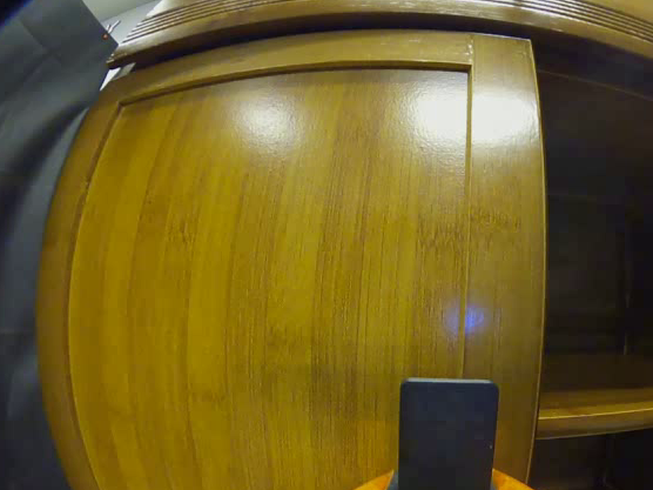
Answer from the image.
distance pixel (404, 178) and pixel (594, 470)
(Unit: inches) 24.4 inches
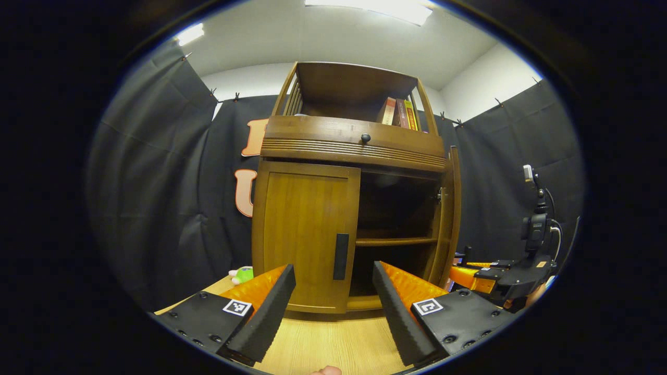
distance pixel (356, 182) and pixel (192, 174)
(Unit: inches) 37.4 inches
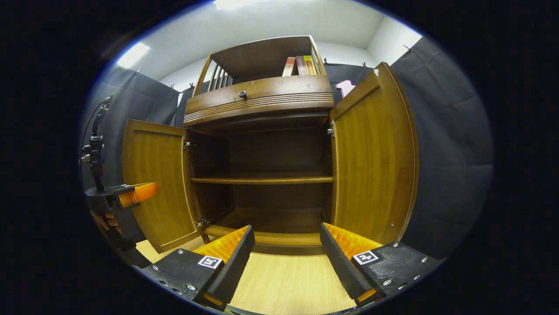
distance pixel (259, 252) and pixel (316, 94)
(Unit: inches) 28.9 inches
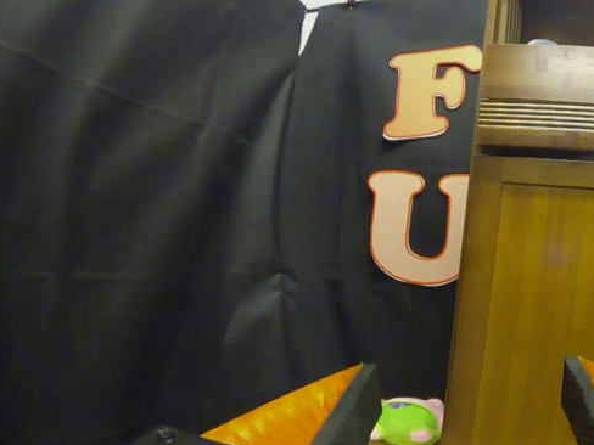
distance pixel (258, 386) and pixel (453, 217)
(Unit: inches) 28.1 inches
